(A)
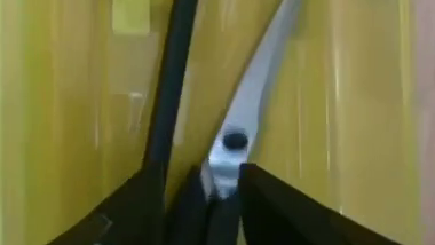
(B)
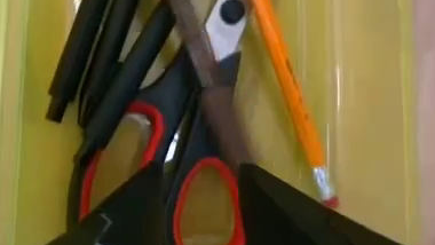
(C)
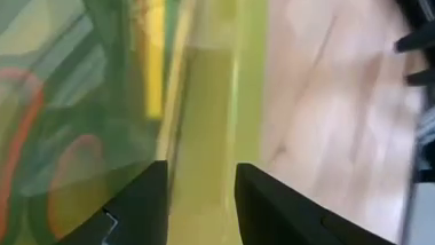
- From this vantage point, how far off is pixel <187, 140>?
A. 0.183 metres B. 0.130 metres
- A
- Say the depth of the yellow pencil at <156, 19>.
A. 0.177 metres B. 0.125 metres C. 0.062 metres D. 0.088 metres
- A
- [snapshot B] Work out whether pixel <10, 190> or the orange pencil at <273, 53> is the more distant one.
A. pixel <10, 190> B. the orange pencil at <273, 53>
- B
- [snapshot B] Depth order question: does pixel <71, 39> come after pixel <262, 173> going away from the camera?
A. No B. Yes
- B
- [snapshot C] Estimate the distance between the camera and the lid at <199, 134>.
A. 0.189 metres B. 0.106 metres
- A
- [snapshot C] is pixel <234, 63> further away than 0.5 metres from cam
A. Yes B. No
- B
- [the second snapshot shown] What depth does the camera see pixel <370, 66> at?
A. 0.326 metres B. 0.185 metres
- B
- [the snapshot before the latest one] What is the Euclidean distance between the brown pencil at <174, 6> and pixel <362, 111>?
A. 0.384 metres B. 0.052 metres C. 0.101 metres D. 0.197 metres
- C
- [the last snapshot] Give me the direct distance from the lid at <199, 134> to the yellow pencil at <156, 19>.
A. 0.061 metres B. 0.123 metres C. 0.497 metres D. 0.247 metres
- A
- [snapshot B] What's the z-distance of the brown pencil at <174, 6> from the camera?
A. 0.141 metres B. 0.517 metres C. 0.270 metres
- A
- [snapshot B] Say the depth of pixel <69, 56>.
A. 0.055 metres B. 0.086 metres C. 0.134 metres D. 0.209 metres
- C
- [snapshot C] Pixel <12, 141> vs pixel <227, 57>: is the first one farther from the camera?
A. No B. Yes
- A
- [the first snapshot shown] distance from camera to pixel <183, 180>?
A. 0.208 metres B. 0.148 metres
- B
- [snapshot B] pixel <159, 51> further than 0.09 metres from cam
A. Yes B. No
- A
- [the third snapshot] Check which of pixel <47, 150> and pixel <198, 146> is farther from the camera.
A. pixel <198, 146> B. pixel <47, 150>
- A
